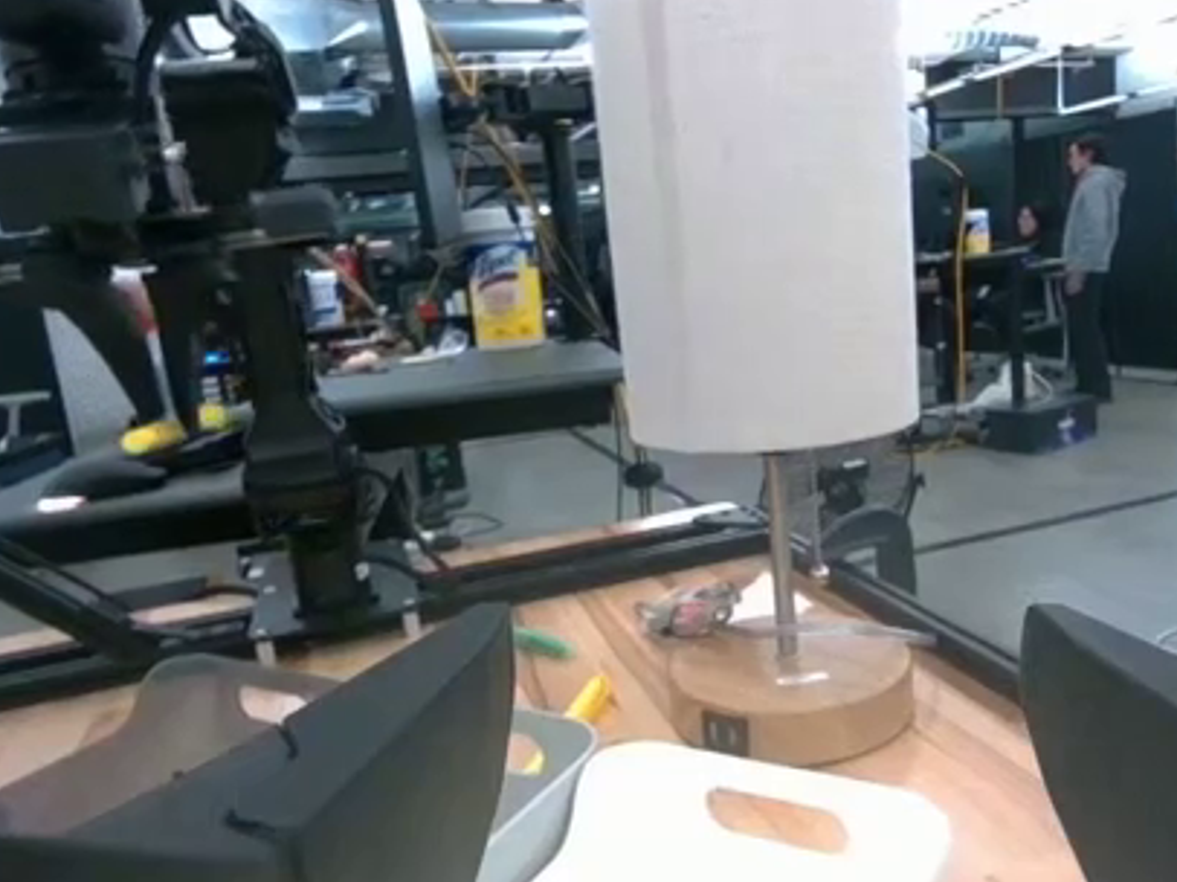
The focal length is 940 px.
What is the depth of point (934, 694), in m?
0.551
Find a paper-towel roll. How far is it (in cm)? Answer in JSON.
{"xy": [755, 134], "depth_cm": 39.6}
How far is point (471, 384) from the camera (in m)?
1.068
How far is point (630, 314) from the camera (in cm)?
45.5
